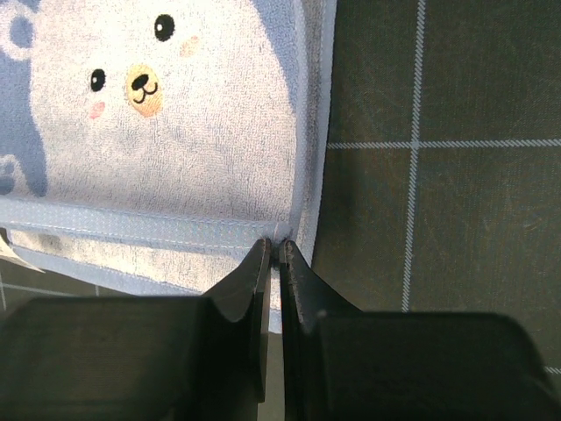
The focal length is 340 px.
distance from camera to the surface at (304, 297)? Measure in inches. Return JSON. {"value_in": 3}
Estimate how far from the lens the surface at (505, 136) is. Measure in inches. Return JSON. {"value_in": 6}
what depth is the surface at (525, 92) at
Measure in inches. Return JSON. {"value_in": 6}
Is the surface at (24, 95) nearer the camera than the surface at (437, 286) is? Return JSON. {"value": false}
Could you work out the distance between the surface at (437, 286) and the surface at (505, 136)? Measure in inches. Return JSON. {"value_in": 3}
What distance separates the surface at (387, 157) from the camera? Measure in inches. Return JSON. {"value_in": 7}
